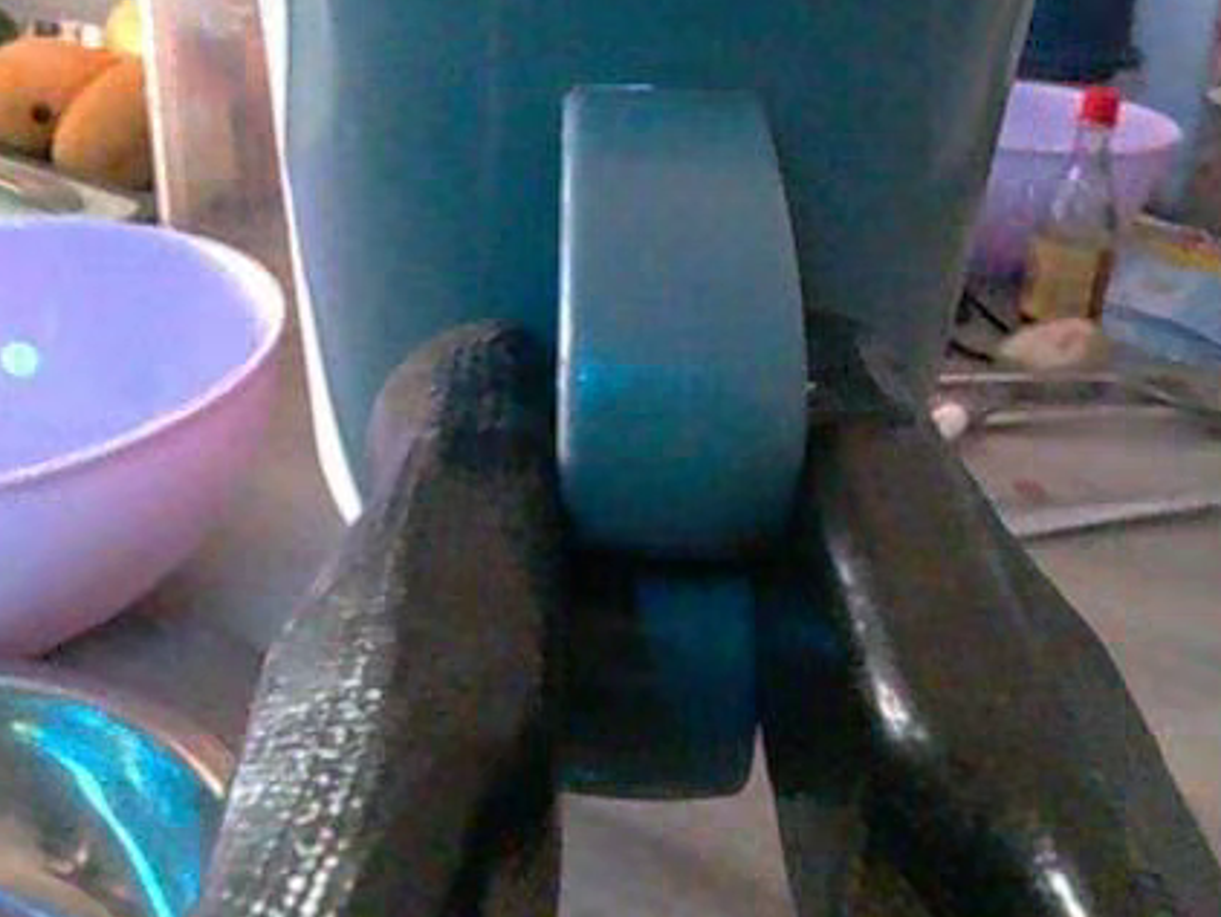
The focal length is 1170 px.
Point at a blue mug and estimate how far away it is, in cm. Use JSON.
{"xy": [649, 50], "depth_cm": 8.8}
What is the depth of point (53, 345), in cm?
31.9
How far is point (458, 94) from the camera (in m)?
0.09
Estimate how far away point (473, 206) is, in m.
0.10
